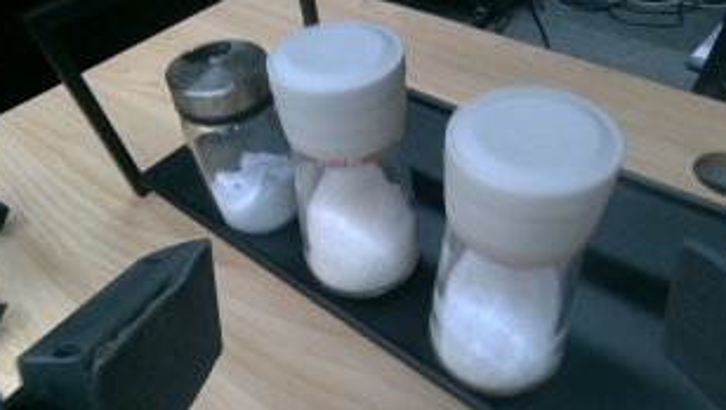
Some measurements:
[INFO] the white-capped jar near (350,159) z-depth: 20.8 centimeters
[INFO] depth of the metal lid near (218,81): 25.2 centimeters
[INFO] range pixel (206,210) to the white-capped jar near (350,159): 16.1 centimeters
